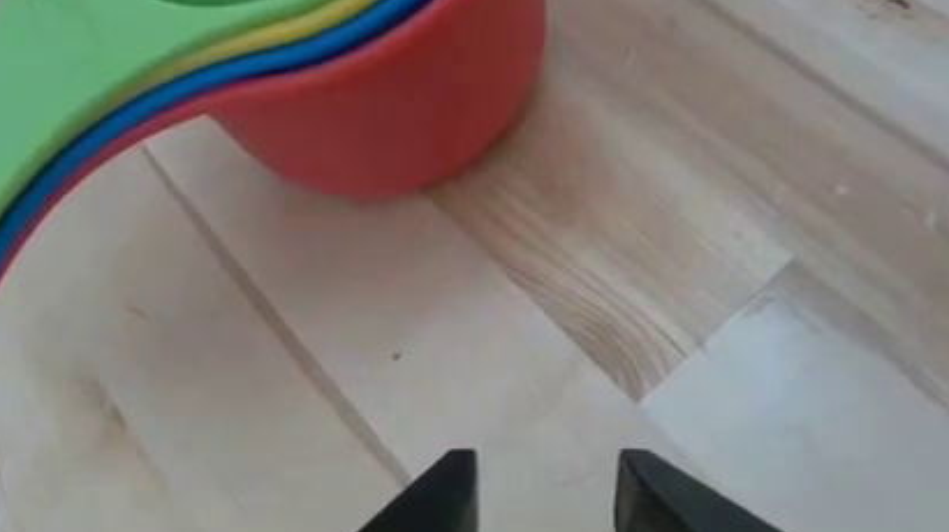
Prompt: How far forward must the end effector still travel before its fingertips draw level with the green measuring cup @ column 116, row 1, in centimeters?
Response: 4.2

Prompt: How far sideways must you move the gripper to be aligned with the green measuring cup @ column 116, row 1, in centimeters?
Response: left by 7.1

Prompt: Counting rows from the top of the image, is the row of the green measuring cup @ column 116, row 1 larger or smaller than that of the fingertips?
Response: smaller

